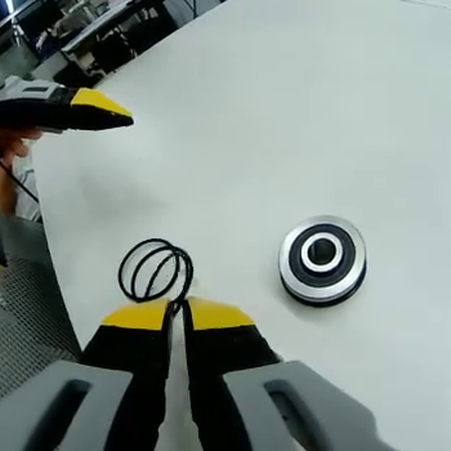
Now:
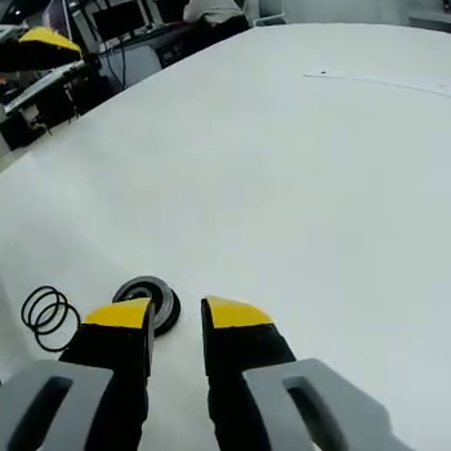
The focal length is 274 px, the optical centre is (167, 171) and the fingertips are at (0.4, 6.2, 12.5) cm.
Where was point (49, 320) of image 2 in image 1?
[162, 281]
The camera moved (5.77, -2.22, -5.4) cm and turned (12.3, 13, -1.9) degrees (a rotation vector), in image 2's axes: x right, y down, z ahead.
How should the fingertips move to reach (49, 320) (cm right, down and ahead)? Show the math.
Match in image 1: (162, 281)
Lens distortion: too large to triangulate
Estimated depth ≈ 18.2 cm
Right of the camera ≈ -9.5 cm
Down from the camera ≈ 11.9 cm
Offset = (right, down, depth) - fingertips = (-9.5, 11.9, 18.2) - (0.4, 6.2, 12.5) = (-9.9, 5.7, 5.7) cm
Would closing now pinch that exact spot? no
